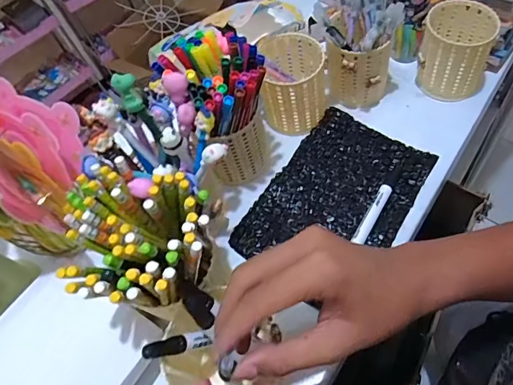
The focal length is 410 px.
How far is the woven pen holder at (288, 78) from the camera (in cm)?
52.5
